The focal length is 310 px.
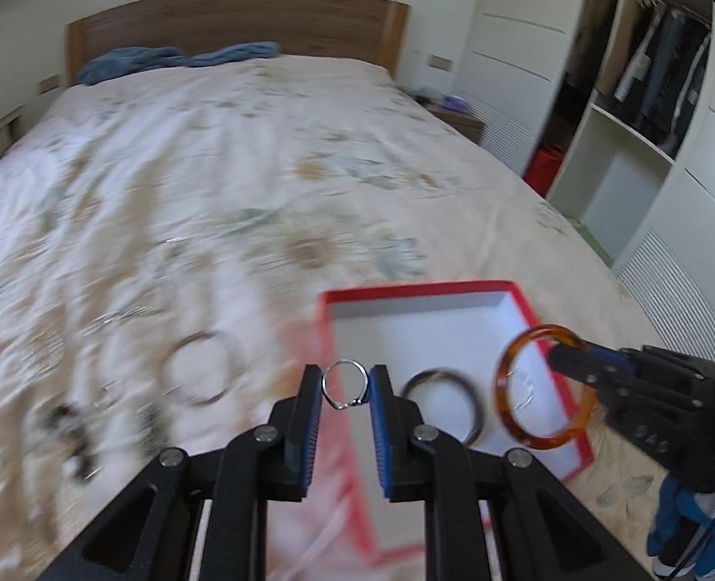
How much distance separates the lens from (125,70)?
28.96 inches

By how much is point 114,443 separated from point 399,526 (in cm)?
22.3

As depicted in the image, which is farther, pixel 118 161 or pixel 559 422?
pixel 118 161

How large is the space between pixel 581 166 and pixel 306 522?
5.856 ft

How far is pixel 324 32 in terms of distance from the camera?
3.914 feet

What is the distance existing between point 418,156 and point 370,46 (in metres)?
1.283

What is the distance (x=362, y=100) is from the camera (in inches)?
35.48

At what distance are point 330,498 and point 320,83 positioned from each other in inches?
48.21

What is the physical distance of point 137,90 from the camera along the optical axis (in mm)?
758

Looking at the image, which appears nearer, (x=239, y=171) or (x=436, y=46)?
(x=239, y=171)

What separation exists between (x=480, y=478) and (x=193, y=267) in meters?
0.312

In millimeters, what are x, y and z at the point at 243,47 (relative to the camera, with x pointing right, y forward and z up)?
(-458, 927, 1002)

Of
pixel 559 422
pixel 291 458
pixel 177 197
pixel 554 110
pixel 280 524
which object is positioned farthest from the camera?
pixel 554 110

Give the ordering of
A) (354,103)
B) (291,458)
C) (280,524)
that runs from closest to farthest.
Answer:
(291,458), (280,524), (354,103)

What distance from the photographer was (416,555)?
6.00 inches

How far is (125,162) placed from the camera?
0.420m

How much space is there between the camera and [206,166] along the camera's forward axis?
0.427 metres

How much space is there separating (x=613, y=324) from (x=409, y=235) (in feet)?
1.094

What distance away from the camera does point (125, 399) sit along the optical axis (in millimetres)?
190

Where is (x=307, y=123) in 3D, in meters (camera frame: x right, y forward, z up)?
(-0.113, 0.640, 0.386)

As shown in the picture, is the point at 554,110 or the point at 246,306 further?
the point at 554,110

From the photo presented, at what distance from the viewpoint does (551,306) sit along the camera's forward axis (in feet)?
1.131

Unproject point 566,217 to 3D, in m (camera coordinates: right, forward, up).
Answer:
(1.218, 1.481, 0.423)
